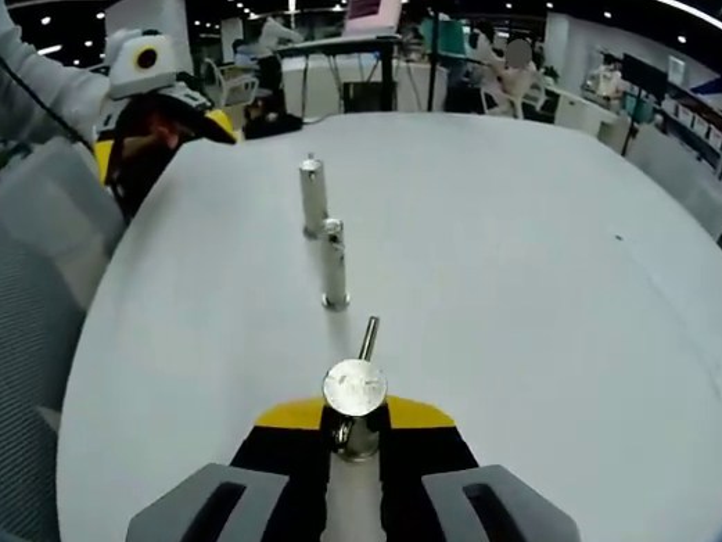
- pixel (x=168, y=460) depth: 4 inches.
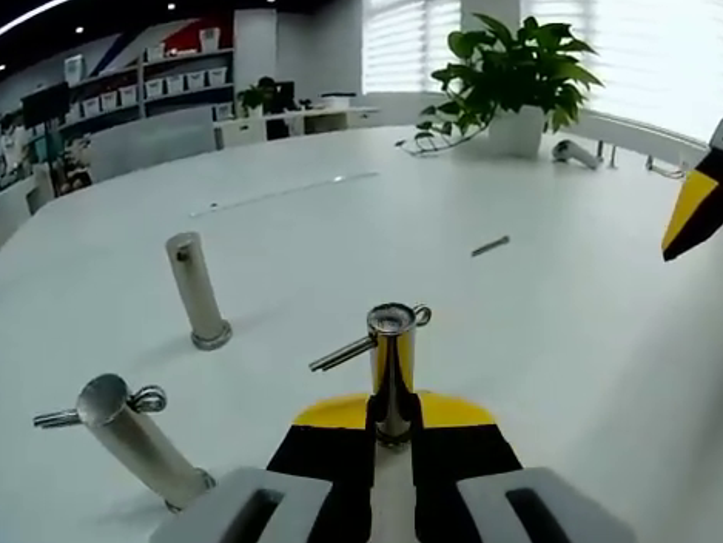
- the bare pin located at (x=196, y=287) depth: 6 inches.
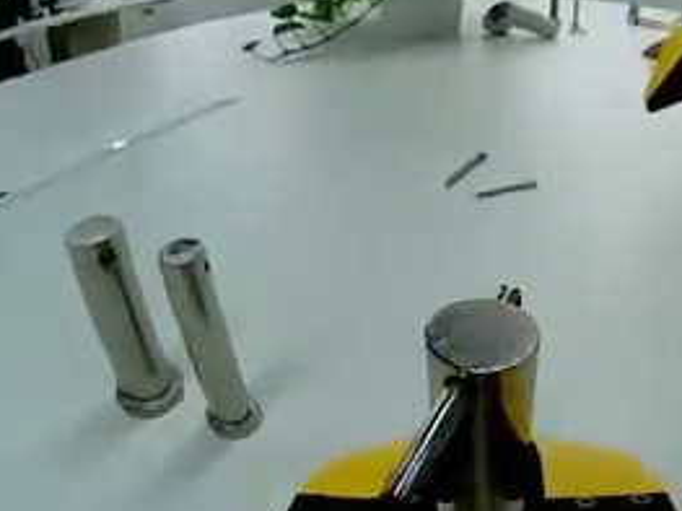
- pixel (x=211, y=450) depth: 6 inches.
